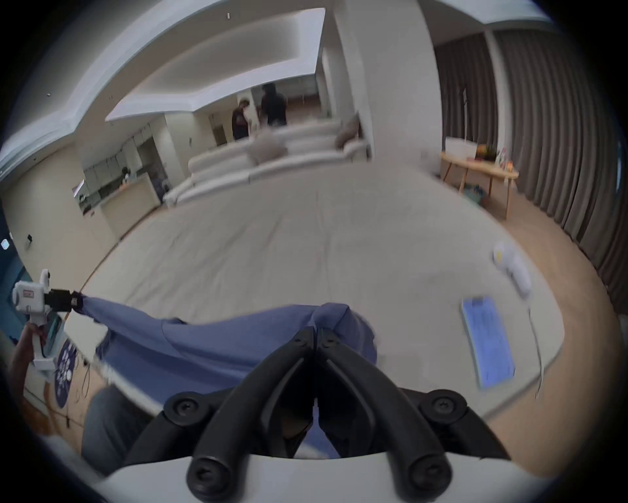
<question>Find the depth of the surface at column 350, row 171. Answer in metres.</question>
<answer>0.842 metres or so.</answer>
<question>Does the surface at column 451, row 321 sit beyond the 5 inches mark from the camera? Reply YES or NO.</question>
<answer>YES</answer>
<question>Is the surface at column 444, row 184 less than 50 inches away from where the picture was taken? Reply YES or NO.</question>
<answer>YES</answer>
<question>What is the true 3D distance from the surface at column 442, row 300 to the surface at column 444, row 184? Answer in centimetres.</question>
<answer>About 54.7 centimetres apart.</answer>
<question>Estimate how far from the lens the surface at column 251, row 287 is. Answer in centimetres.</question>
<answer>35.3 centimetres.</answer>
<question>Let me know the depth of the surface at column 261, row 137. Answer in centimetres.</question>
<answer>The depth is 208.5 centimetres.</answer>
